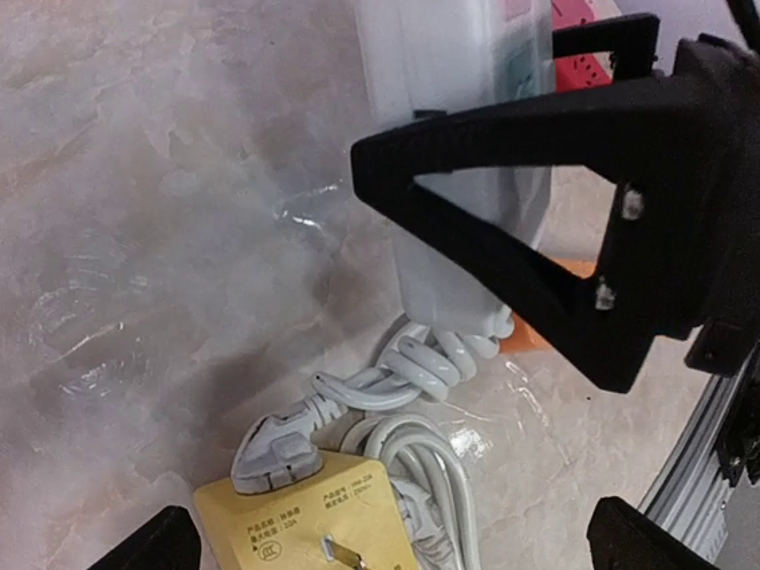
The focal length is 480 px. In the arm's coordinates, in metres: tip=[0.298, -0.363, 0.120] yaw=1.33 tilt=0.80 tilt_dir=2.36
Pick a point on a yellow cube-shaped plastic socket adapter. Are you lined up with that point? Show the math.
Yellow cube-shaped plastic socket adapter: at (270, 539)
Going straight down, the gripper lands at: (310, 489)
Error right in the picture: about -0.014 m
Error up in the picture: about -0.015 m
Picture right, in the arm's axes = (cos(yaw), sin(yaw)) = (cos(1.33), sin(1.33)) = (0.238, 0.971)
Picture up, in the arm's axes = (-sin(yaw), cos(yaw)) = (-0.971, 0.238)
Move = error right * picture right + error up * picture up = -0.014 * (0.238, 0.971) + (-0.015) * (-0.971, 0.238) = (0.011, -0.017) m
New position = tip + move = (0.298, -0.363) + (0.011, -0.017) = (0.309, -0.380) m
Length of the move = sqrt(0.011^2 + (-0.017)^2) = 0.02025 m
Lined up (within 0.02 m)? 0.02025 >= 0.02, so no
